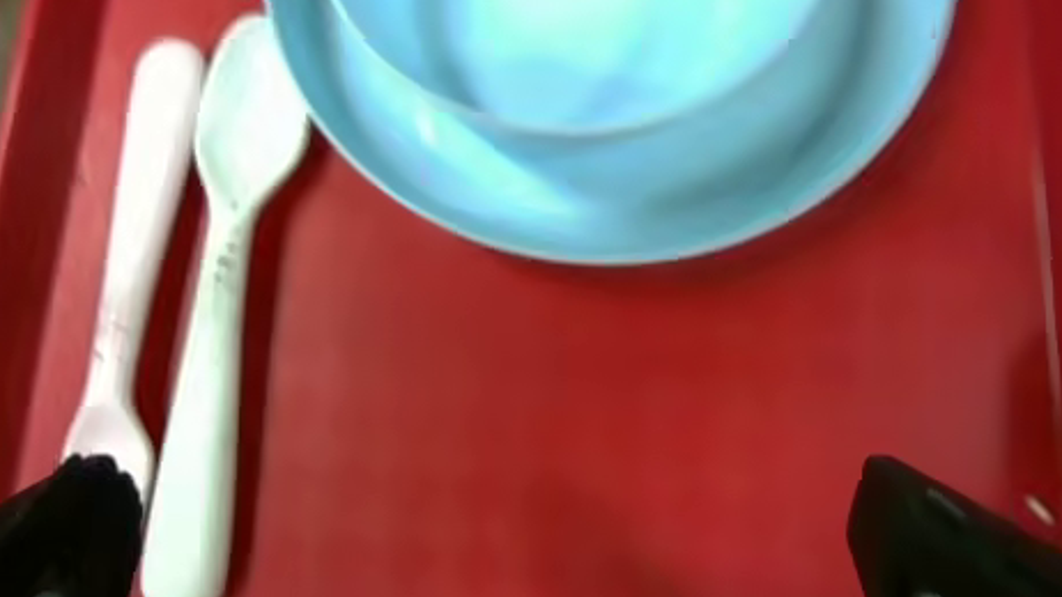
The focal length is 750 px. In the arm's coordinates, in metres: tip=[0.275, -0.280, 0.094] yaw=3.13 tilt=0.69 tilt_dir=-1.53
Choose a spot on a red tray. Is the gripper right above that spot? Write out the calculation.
Red tray: at (557, 442)
Going straight down, the gripper lands at: (506, 456)
Gap right in the picture: about 0.013 m
Gap up in the picture: about 0.004 m
Picture right, in the arm's axes = (cos(yaw), sin(yaw)) = (cos(3.13), sin(3.13)) = (-1.000, 0.012)
Picture up, in the arm's axes = (-sin(yaw), cos(yaw)) = (-0.012, -1.000)
Move = gap right * picture right + gap up * picture up = 0.013 * (-1.000, 0.012) + 0.004 * (-0.012, -1.000) = (-0.013, -0.004) m
New position = tip + move = (0.275, -0.280) + (-0.013, -0.004) = (0.262, -0.284) m
Distance to move = sqrt((-0.013)^2 + (-0.004)^2) = 0.014 m
Lined up (within 0.02 m)? 0.014 < 0.02, so yes
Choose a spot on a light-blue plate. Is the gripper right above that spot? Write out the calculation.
Light-blue plate: at (472, 189)
Going straight down, the gripper lands at: (506, 456)
Gap right in the picture: about -0.010 m
Gap up in the picture: about 0.069 m
Picture right, in the arm's axes = (cos(yaw), sin(yaw)) = (cos(3.13), sin(3.13)) = (-1.000, 0.012)
Picture up, in the arm's axes = (-sin(yaw), cos(yaw)) = (-0.012, -1.000)
Move = gap right * picture right + gap up * picture up = -0.010 * (-1.000, 0.012) + 0.069 * (-0.012, -1.000) = (0.009, -0.069) m
New position = tip + move = (0.275, -0.280) + (0.009, -0.069) = (0.284, -0.349) m
Distance to move = sqrt(0.009^2 + (-0.069)^2) = 0.070 m
Lined up (within 0.02 m)? 0.070 >= 0.02, so no
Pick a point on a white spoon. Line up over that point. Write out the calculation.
White spoon: at (251, 118)
Going straight down, the gripper lands at: (506, 456)
Gap right in the picture: about -0.071 m
Gap up in the picture: about 0.090 m
Picture right, in the arm's axes = (cos(yaw), sin(yaw)) = (cos(3.13), sin(3.13)) = (-1.000, 0.012)
Picture up, in the arm's axes = (-sin(yaw), cos(yaw)) = (-0.012, -1.000)
Move = gap right * picture right + gap up * picture up = -0.071 * (-1.000, 0.012) + 0.090 * (-0.012, -1.000) = (0.070, -0.091) m
New position = tip + move = (0.275, -0.280) + (0.070, -0.091) = (0.345, -0.371) m
Distance to move = sqrt(0.070^2 + (-0.091)^2) = 0.115 m
Lined up already (within 0.02 m)? 0.115 >= 0.02, so no
